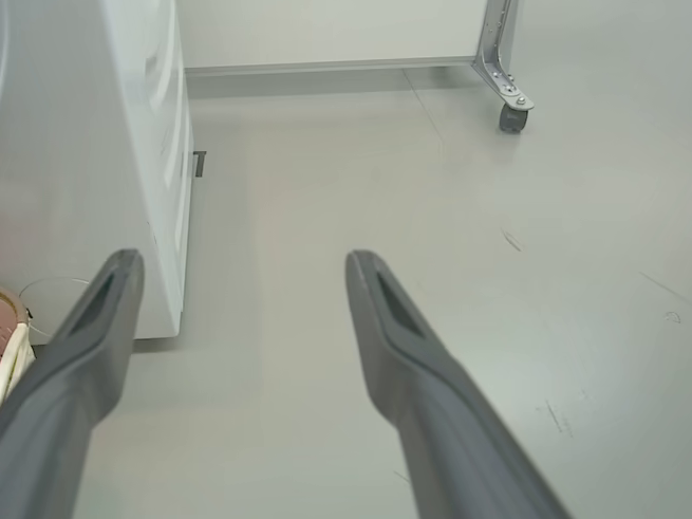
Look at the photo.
Prompt: Give me the depth of the spot at (293, 241). [metres]
Response: 0.731

Prompt: In the actual world, the spot at (293, 241) is how far from the spot at (660, 8) in metres?
Response: 1.349

Prompt: Where along the depth axis is the spot at (560, 191), counting from the camera in metres?
Response: 0.866

